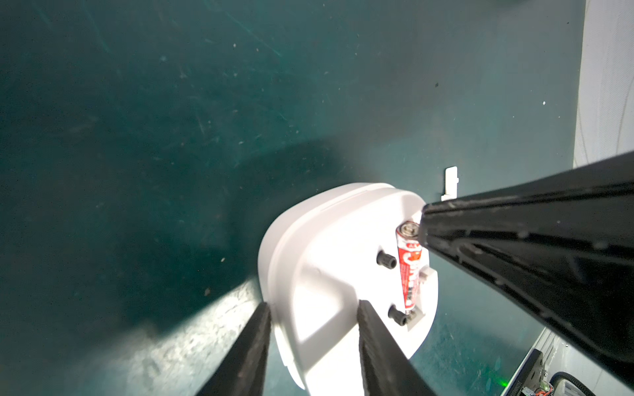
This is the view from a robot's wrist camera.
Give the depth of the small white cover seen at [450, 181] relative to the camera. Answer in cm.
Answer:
18.6 centimeters or so.
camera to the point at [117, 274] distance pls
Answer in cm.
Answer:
Around 7.9 centimeters.
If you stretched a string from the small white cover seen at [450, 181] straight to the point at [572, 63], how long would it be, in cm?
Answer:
That's roughly 33.9 centimeters.
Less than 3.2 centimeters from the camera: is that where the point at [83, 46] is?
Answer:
No
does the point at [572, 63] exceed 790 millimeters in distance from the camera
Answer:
No
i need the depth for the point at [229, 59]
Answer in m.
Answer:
I'd say 0.092 meters.
